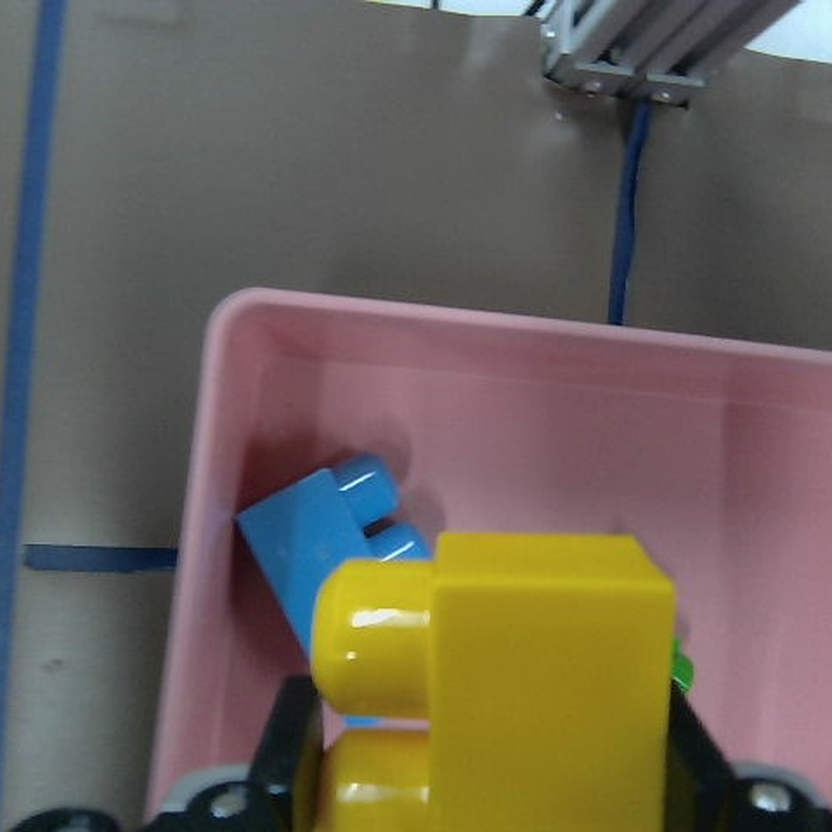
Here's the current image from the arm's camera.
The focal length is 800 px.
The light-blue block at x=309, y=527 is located 5.9 inches from the end effector's fingertips.
